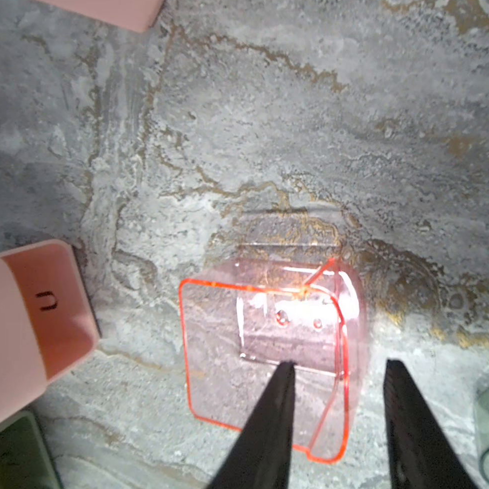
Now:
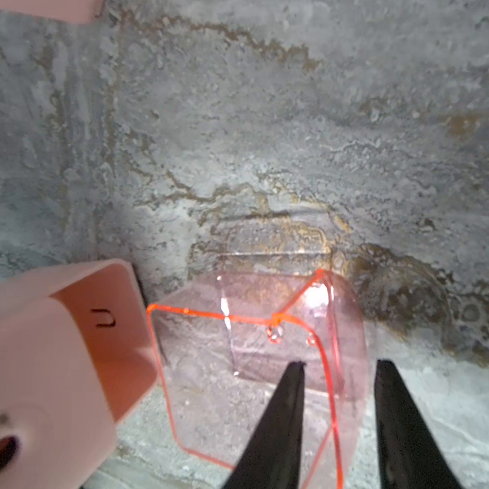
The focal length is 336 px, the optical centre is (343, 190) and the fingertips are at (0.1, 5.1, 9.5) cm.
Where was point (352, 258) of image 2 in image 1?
[359, 252]
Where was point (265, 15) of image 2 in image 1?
[303, 44]
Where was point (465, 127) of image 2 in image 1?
[460, 147]
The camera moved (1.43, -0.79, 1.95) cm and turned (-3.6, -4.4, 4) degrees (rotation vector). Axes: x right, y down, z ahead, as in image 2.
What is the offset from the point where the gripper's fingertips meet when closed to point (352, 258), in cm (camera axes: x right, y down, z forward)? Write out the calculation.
Match in image 1: (359, 252)
Lens distortion: small
Corrected for the turn = (359, 252) rotated by (3.6, 4.4, -4) degrees = (388, 229)
Parallax in x = 388 - 352 = 36 px
Pixels from centre = 388 - 343 = 45 px
Depth = (focal length * move right - pixels from centre * move ahead) / parallax = (336 * 1.43 - 45 * 1.95) / 36 = (480.48 - 87.75) / 36 = 392.73 / 36 = 10.9 cm
Right of the camera = (x - centre x) * depth / focal length = (352 - 343) * 10.9 / 336 = 0.3 cm
Down from the camera = (y - centre y) * depth / focal length = (258 - 190) * 10.9 / 336 = 2.2 cm
Offset = (right, down, depth) - fingertips = (0.3, 2.2, 10.9) - (0.1, 5.1, 9.5) = (0.2, -2.9, 1.4) cm
Is that point where the fingertips would close? no
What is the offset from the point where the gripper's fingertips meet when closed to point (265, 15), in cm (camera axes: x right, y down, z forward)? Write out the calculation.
Match in image 1: (303, 44)
Lens distortion: small
Corrected for the turn = (303, 44) rotated by (3.6, 4.4, -4) degrees = (317, 22)
Parallax in x = 317 - 265 = 52 px
Pixels from centre = 317 - 343 = -26 px
Depth = (focal length * move right - pixels from centre * move ahead) / parallax = (336 * 1.43 - (-26) * 1.95) / 52 = (480.48 - (-50.7)) / 52 = 531.18 / 52 = 10.2 cm
Right of the camera ~ -2.4 cm
Down from the camera ~ -4.9 cm
Offset = (right, down, depth) - fingertips = (-2.4, -4.9, 10.2) - (0.1, 5.1, 9.5) = (-2.5, -10.0, 0.7) cm
Is that point where the fingertips would close? no
